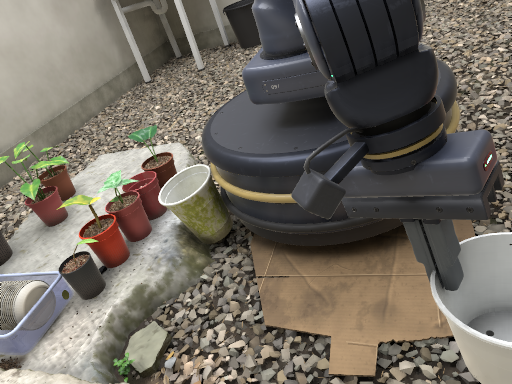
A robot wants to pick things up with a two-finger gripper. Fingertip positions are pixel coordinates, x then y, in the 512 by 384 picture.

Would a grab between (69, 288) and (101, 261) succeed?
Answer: Yes

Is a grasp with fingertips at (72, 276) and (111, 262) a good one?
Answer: No

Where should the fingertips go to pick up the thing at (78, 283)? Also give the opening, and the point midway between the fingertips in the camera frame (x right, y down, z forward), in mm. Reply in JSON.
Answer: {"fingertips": [[62, 285], [100, 260]], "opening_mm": 90, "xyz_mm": [-379, 175, 919]}

